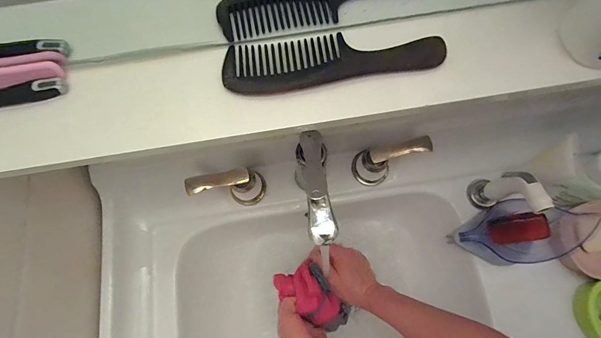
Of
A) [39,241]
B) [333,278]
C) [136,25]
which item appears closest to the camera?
[136,25]

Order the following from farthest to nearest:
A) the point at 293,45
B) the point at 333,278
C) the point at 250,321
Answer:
1. the point at 250,321
2. the point at 333,278
3. the point at 293,45

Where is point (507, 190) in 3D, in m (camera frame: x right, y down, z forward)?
(0.299, 0.031, 0.456)

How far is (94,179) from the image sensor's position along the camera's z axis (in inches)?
19.35

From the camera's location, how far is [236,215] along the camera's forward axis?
0.561 m

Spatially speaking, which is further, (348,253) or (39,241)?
(348,253)

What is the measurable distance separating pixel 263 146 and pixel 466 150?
1.160ft

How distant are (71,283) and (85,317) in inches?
2.14

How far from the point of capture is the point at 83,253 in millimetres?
462

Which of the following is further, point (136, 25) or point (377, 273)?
point (377, 273)

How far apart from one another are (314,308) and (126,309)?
11.34 inches

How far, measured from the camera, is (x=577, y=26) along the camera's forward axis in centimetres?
26.7

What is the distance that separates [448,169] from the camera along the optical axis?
56.3 centimetres

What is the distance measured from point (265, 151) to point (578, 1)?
418 millimetres

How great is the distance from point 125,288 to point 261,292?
0.755 ft

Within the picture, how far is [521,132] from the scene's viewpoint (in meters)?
0.521

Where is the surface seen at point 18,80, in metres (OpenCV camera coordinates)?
(-0.239, -0.075, 0.268)

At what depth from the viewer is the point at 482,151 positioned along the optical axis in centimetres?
54.7

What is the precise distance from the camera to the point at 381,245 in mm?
625

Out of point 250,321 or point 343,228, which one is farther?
point 343,228

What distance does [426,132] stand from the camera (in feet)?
1.795

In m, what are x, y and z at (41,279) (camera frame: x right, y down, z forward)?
(-0.321, 0.138, 0.391)

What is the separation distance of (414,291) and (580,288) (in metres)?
0.243
